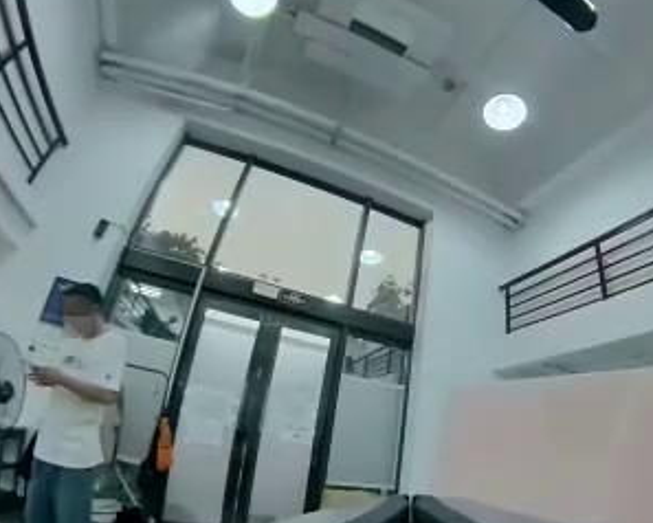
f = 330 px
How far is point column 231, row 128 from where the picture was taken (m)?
4.07 m.

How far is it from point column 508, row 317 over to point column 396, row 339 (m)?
1.60 m or so.

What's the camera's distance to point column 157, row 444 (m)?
Depth: 2.32 m.

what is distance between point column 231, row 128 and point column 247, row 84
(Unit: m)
Just about 0.57 m.

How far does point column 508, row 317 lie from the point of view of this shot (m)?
Its depth is about 3.88 m.

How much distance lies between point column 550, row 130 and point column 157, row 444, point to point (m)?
That's roughly 5.59 m.

